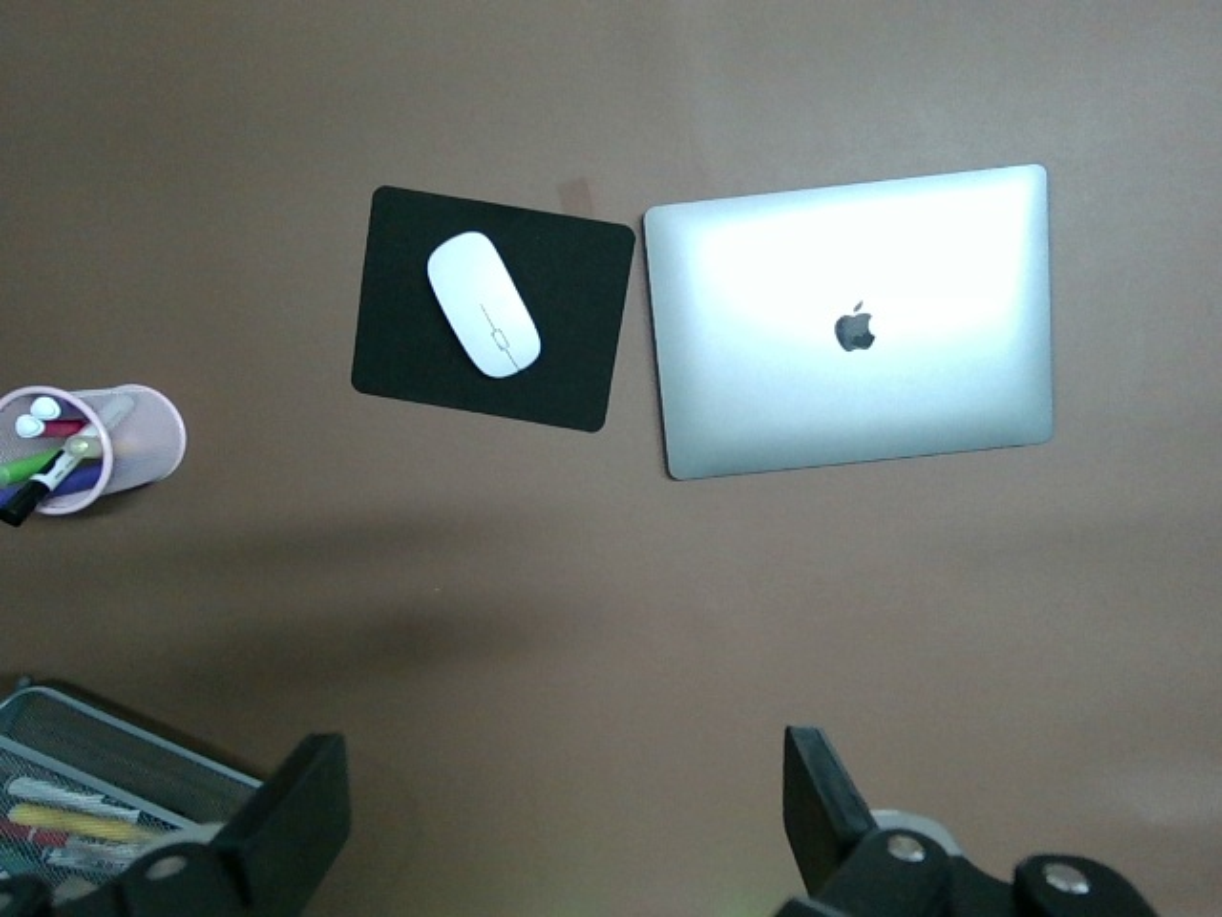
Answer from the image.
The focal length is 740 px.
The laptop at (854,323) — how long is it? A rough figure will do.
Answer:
30 cm
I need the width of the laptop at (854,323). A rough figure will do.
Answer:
21 cm
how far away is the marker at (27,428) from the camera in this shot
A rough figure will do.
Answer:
49 cm
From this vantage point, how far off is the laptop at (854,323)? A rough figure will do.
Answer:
57 cm
